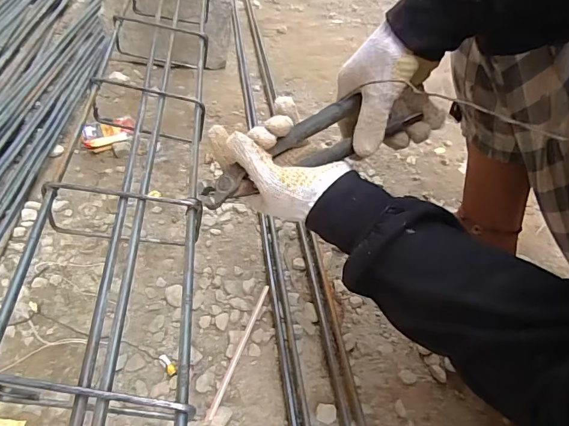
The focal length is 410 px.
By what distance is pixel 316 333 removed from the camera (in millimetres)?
493

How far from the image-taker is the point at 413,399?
0.457 m

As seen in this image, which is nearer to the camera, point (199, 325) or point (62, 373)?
point (62, 373)

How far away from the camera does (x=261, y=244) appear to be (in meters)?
0.580

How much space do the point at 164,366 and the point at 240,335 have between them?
0.088m

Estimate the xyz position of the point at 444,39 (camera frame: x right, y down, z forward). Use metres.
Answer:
(0.129, -0.141, 0.342)

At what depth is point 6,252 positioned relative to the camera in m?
0.489

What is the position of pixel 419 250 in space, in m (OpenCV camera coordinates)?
(0.099, 0.028, 0.309)

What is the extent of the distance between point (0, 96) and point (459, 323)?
2.645ft

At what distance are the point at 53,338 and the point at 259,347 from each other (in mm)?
223

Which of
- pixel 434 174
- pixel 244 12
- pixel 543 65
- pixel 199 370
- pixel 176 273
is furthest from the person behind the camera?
pixel 244 12

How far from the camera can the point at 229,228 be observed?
58.7 centimetres

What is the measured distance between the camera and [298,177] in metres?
0.352

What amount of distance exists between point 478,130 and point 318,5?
3.951ft

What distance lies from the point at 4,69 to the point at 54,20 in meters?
0.335

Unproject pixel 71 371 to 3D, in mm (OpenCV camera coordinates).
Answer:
(-218, 163, 405)

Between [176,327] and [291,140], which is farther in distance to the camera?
[176,327]

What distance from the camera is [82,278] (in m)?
0.481

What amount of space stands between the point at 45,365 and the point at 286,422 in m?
0.252

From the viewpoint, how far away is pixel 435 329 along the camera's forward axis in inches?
11.69

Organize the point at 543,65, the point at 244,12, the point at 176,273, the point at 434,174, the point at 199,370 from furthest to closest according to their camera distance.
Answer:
the point at 244,12
the point at 434,174
the point at 176,273
the point at 199,370
the point at 543,65

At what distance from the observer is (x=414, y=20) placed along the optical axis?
0.328 metres
